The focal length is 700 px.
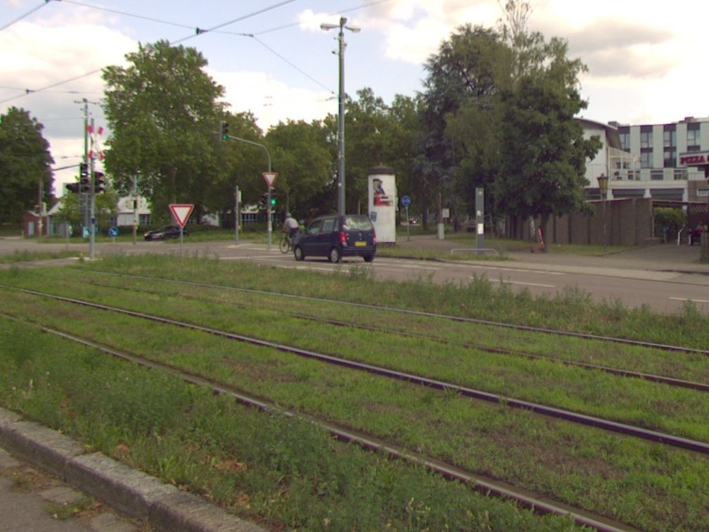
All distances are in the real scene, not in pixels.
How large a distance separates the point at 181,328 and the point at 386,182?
27843 millimetres

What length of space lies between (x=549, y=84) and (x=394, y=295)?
23462 mm

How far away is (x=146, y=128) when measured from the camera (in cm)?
6432

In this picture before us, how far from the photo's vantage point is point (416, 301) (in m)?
12.3

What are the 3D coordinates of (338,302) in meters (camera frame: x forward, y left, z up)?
(12.70, 0.24, -0.62)

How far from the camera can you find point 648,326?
8.60 metres

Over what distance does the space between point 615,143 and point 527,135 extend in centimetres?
3449

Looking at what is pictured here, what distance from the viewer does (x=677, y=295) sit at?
13221 mm

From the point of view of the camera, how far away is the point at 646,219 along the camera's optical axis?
31453 mm

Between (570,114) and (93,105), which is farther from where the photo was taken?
(93,105)

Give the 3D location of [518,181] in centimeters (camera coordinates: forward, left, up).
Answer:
(3108, -747, 371)

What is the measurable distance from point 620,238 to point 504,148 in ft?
25.1

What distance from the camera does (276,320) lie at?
1083cm

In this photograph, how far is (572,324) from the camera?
9.38 metres

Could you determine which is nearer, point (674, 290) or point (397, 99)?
point (674, 290)

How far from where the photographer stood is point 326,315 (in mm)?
11085

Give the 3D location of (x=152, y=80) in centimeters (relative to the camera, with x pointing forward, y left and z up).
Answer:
(6723, 1841, 1671)

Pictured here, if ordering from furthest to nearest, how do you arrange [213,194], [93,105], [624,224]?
1. [213,194]
2. [93,105]
3. [624,224]

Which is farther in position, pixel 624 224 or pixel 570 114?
pixel 624 224

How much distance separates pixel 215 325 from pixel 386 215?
2731 centimetres

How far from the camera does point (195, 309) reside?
12449 mm

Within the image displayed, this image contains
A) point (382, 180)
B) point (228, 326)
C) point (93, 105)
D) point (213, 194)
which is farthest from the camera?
point (213, 194)

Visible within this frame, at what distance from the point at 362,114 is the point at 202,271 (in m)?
43.5
